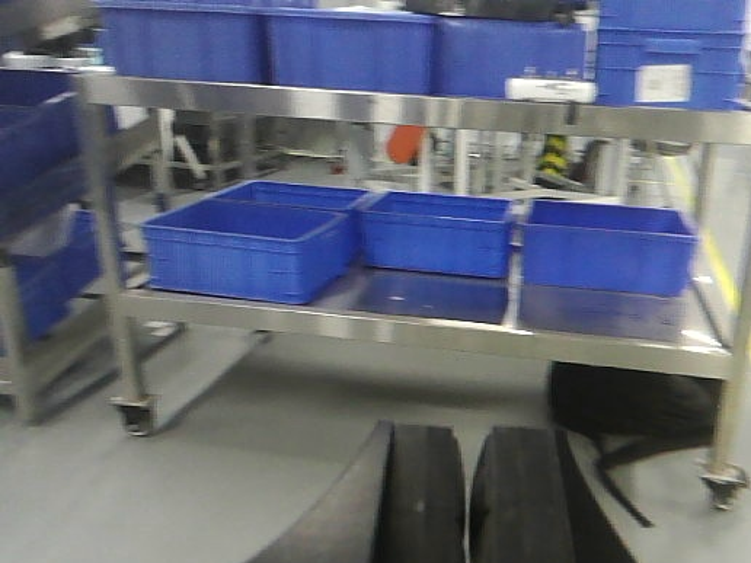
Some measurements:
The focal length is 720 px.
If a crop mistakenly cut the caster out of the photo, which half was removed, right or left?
right
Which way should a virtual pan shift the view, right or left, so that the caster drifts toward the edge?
left
